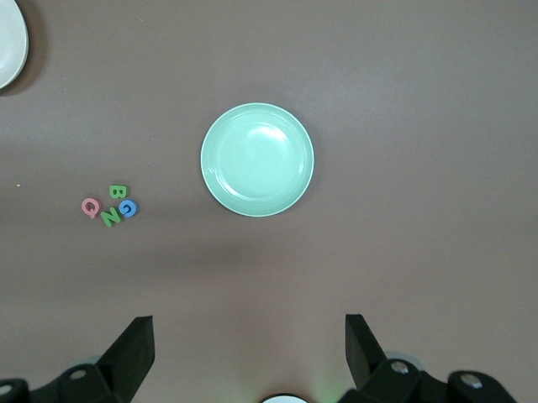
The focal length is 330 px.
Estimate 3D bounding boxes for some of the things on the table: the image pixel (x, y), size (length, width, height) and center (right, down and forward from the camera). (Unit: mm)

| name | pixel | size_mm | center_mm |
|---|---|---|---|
| mint green plate | [257, 159] | [194, 193, 19] | [-20, -73, 584] |

